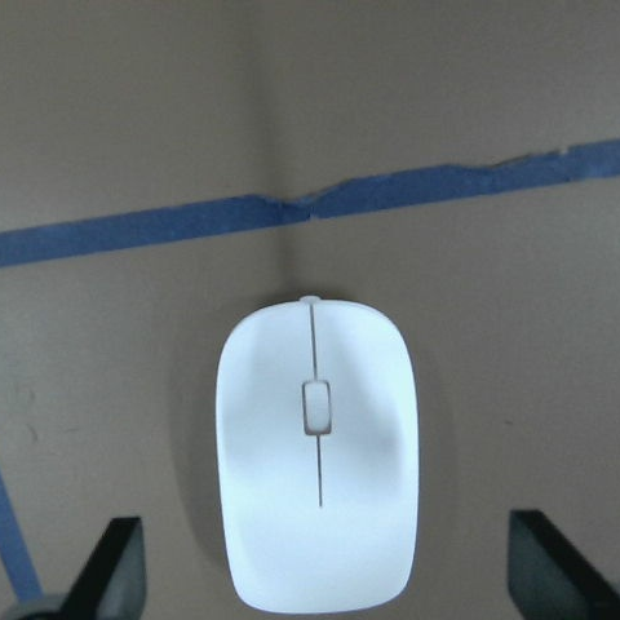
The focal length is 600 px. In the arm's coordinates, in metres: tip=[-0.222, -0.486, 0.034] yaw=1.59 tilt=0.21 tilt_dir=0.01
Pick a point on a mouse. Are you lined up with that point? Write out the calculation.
Mouse: at (317, 413)
Where the gripper would land: (318, 481)
Error right in the picture ~ -0.001 m
Error up in the picture ~ 0.023 m
Picture right, in the arm's axes = (cos(yaw), sin(yaw)) = (cos(1.59), sin(1.59)) = (-0.019, 1.000)
Picture up, in the arm's axes = (-sin(yaw), cos(yaw)) = (-1.000, -0.019)
Move = error right * picture right + error up * picture up = -0.001 * (-0.019, 1.000) + 0.023 * (-1.000, -0.019) = (-0.023, -0.001) m
New position = tip + move = (-0.222, -0.486) + (-0.023, -0.001) = (-0.245, -0.487) m
Length of the move = sqrt((-0.023)**2 + (-0.001)**2) = 0.023 m
Lined up (within 0.02 m)? 0.023 >= 0.02, so no
